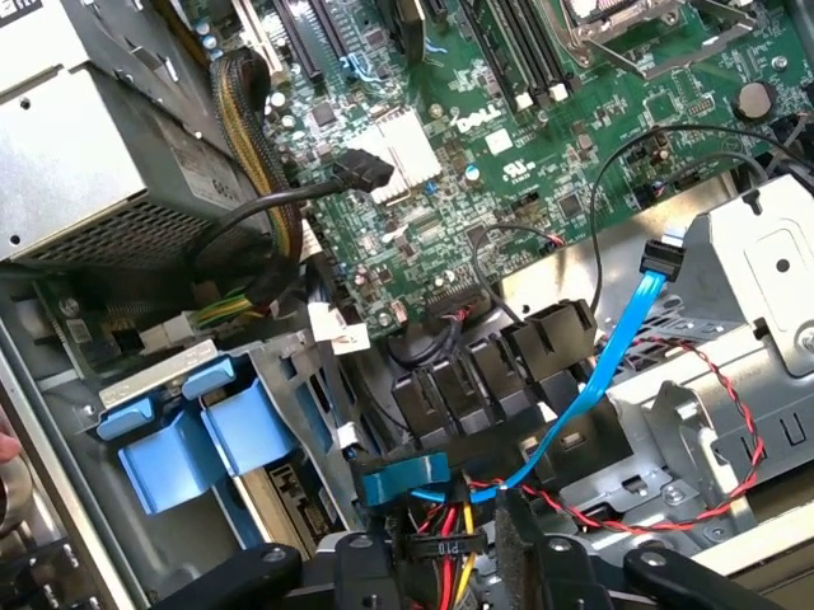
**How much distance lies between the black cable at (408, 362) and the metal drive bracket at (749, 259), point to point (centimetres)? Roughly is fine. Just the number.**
18

